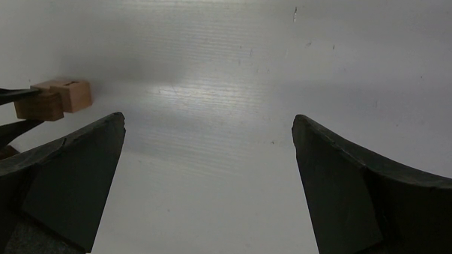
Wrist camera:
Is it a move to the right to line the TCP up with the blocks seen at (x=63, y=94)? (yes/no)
No
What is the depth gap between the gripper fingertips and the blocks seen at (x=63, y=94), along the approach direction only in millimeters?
115 mm
